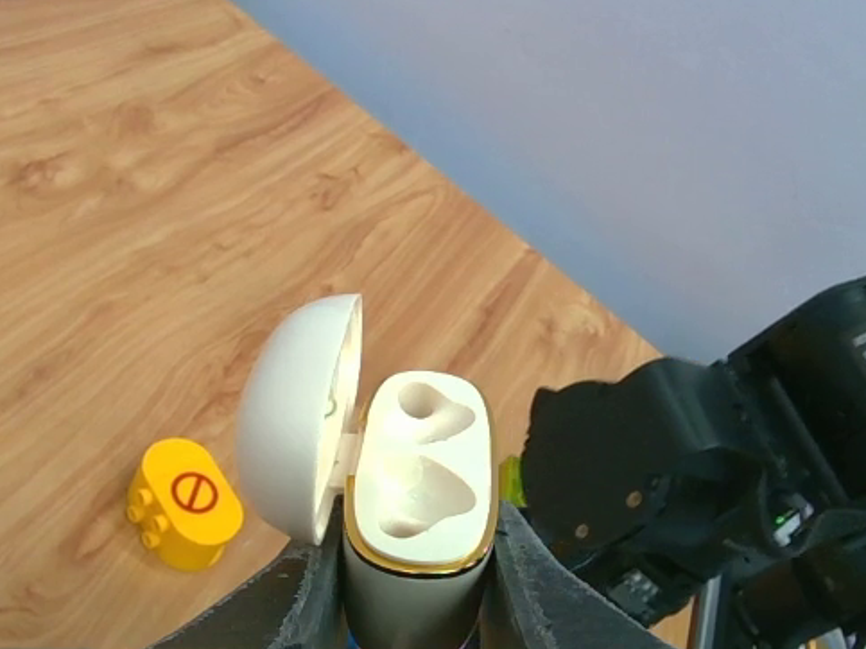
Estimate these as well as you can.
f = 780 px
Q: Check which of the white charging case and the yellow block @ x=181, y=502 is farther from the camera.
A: yellow block
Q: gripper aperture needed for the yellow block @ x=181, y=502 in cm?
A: 4.8
